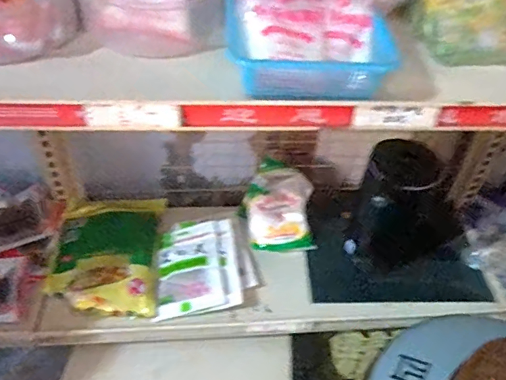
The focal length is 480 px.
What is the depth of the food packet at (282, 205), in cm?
101.4
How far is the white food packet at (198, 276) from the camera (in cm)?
92.6
